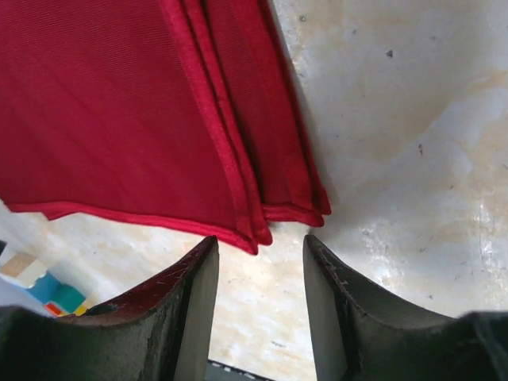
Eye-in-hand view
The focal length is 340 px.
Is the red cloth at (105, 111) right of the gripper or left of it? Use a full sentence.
With the gripper as reference, the red cloth at (105, 111) sits to the left.

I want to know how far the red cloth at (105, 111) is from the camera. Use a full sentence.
The distance from the camera to the red cloth at (105, 111) is 0.151 metres.

